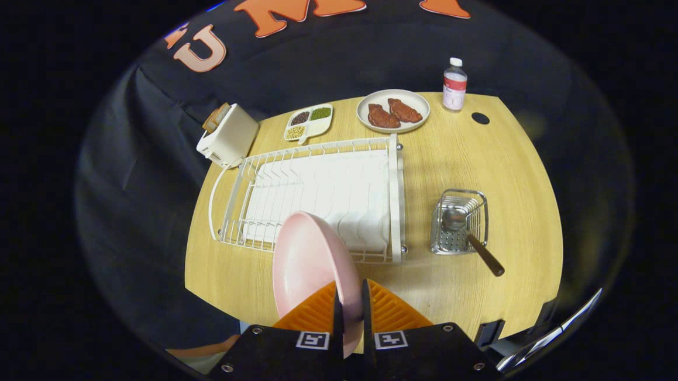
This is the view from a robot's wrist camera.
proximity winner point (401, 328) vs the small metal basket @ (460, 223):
point (401, 328)
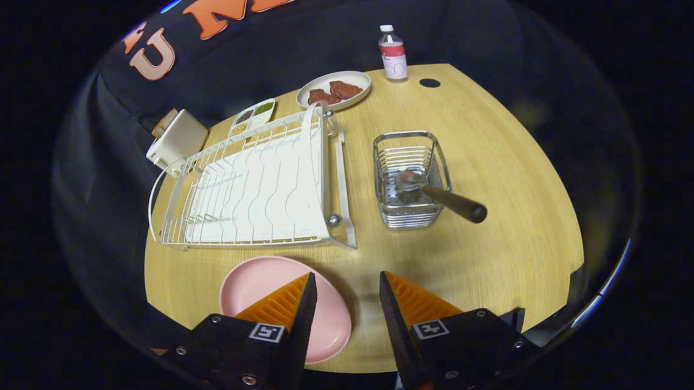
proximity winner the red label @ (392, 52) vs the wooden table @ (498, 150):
the wooden table
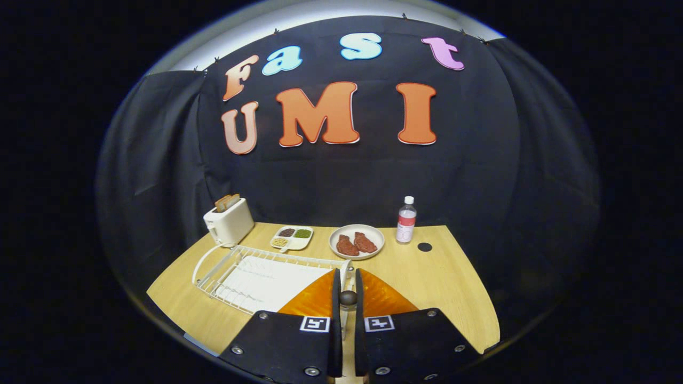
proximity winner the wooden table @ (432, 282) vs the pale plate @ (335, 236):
the wooden table
